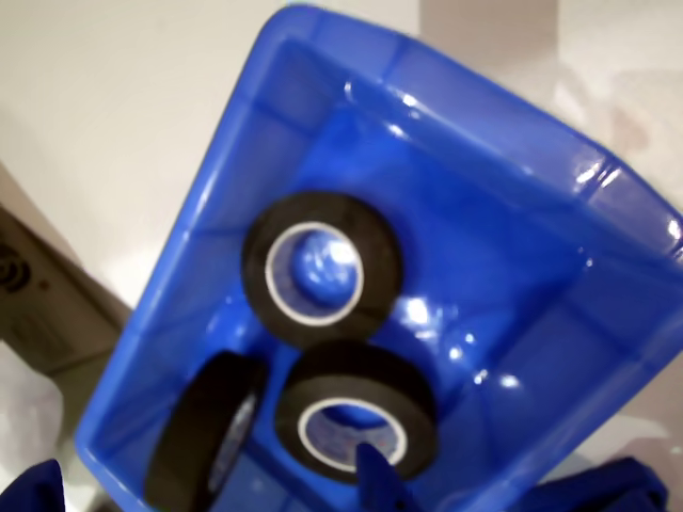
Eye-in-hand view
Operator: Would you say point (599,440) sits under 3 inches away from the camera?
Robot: No.
